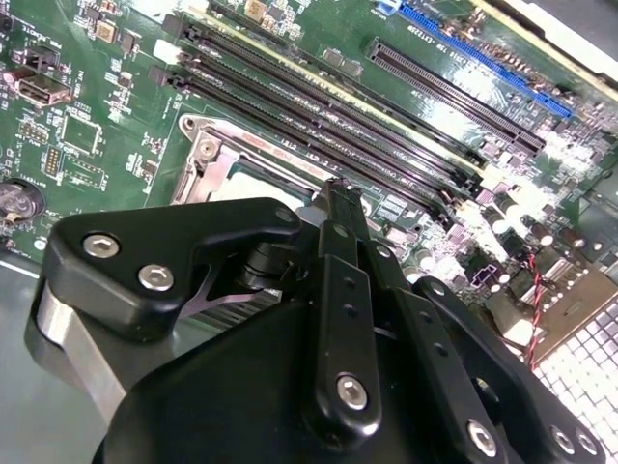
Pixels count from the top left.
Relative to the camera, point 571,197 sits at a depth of 19 cm.
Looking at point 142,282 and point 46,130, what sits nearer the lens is point 142,282.
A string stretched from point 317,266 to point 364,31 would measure 11 cm.
